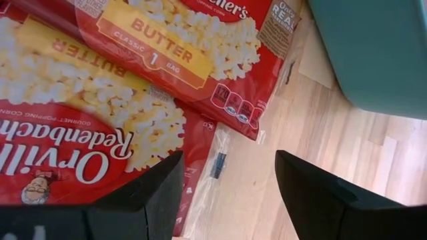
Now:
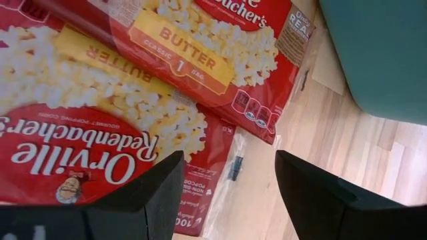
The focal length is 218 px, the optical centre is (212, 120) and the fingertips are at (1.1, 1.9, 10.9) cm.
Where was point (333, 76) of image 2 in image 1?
[321, 69]
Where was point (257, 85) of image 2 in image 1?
[238, 78]
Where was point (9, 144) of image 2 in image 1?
out of view
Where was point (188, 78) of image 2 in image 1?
[163, 72]
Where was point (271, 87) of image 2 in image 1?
[253, 81]
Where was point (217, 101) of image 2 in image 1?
[194, 95]
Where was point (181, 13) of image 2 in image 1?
[155, 4]
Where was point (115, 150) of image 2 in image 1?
[86, 148]
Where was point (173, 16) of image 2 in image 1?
[146, 6]
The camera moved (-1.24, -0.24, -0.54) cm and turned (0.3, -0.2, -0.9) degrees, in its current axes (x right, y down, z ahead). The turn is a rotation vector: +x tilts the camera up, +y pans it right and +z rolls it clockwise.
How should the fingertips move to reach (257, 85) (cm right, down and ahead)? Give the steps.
Match in image 1: (238, 78)
Lens distortion: small
Without the rotation = (238, 78) rotated by (-0.3, 0.2, 0.9) degrees = (239, 80)
Disparity in x = 239 - 257 = -18 px
Pixels from centre = 239 - 212 = 27 px
Depth = (focal length · move right - pixels from centre · move ahead) / disparity = (218 · (-1.24) - 27 · (-0.54)) / (-18) = (-270.32 - (-14.58)) / (-18) = -255.74 / (-18) = 14.2 cm
Right of the camera = (x - centre x) · depth / focal length = (257 - 212) · 14.2 / 218 = 2.9 cm
Down from the camera = (y - centre y) · depth / focal length = (85 - 120) · 14.2 / 218 = -2.3 cm
From the fingertips = (right, down, depth) - fingertips = (2.9, -2.3, 14.2) - (1.1, 1.9, 10.9) = (1.8, -4.2, 3.3) cm
Between the fingers? no
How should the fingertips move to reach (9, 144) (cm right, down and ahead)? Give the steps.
Match in image 1: out of view, so can't triangulate
Depth ≈ 9.8 cm
Right of the camera = (x - centre x) · depth / focal length = (9 - 212) · 9.8 / 218 = -9.1 cm
Down from the camera = (y - centre y) · depth / focal length = (144 - 120) · 9.8 / 218 = 1.1 cm
From the fingertips = (right, down, depth) - fingertips = (-9.1, 1.1, 9.8) - (1.1, 1.9, 10.9) = (-10.2, -0.8, -1.1) cm
Between the fingers? no
